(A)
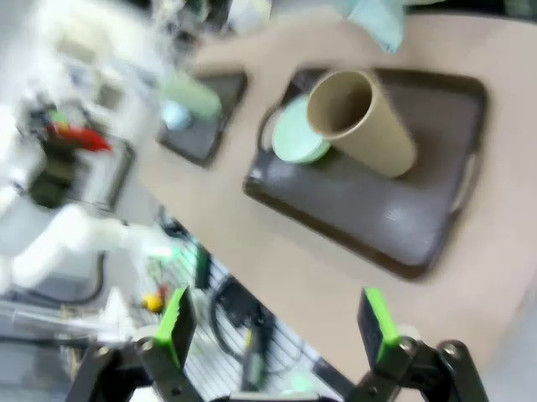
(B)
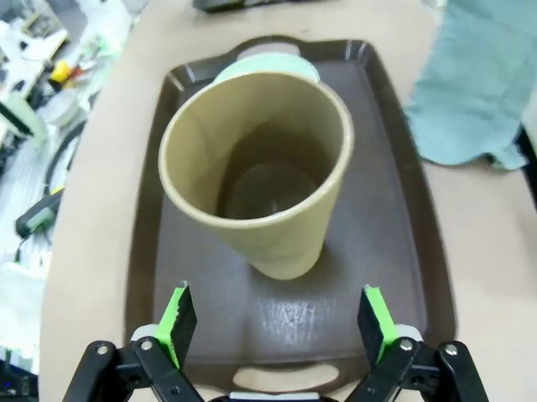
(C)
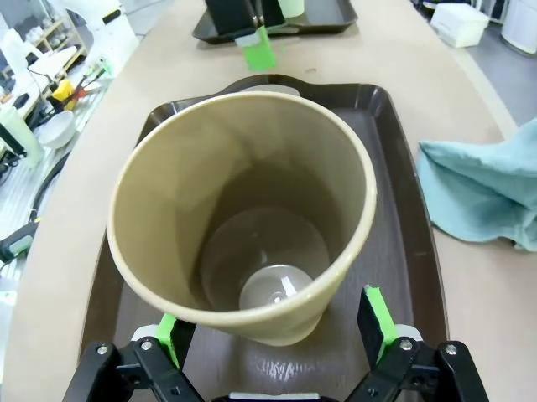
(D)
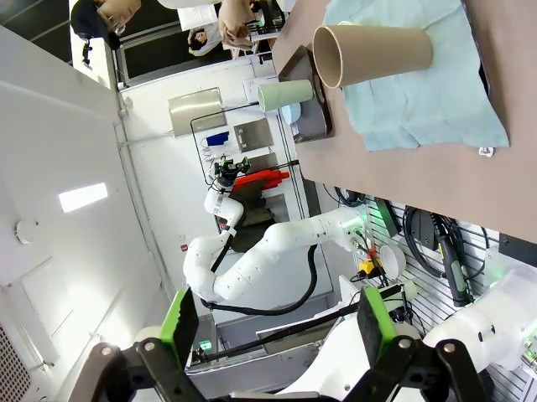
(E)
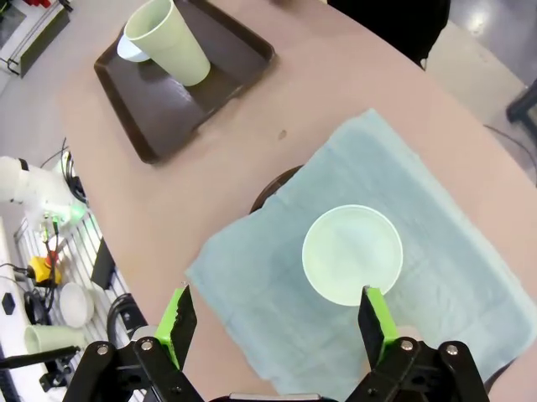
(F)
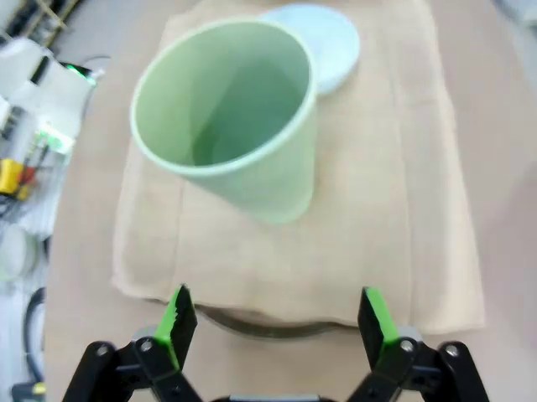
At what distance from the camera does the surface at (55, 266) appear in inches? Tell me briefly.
The surface at (55, 266) sits 12.3 inches from the camera.
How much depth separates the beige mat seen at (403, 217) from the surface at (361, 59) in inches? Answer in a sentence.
The range offset of the surface at (361, 59) beyond the beige mat seen at (403, 217) is 1.7 inches.
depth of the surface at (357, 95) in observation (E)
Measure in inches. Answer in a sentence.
The distance between the lens and the surface at (357, 95) in observation (E) is 16.5 inches.
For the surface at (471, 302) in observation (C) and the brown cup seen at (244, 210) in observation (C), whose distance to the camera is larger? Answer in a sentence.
As for the surface at (471, 302) in observation (C) and the brown cup seen at (244, 210) in observation (C), the farther away is the surface at (471, 302) in observation (C).
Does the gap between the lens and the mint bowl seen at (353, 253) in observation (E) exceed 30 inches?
no
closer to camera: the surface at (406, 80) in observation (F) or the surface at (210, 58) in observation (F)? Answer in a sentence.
Between the surface at (406, 80) in observation (F) and the surface at (210, 58) in observation (F), the one that comes first in depth is the surface at (210, 58) in observation (F).
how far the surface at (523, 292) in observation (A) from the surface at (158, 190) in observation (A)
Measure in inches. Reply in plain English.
Straight-line distance, the surface at (523, 292) in observation (A) to the surface at (158, 190) in observation (A): 37.2 inches.
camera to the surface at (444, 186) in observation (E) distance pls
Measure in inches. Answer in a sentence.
From the look of it, the surface at (444, 186) in observation (E) is 14.4 inches from the camera.
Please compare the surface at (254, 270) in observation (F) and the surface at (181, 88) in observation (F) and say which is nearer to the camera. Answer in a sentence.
Of the surface at (254, 270) in observation (F) and the surface at (181, 88) in observation (F), nearest the camera position is the surface at (181, 88) in observation (F).
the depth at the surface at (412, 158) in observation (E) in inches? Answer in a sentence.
The distance between the lens and the surface at (412, 158) in observation (E) is 14.9 inches.
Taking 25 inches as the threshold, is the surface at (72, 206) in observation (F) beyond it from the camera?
no
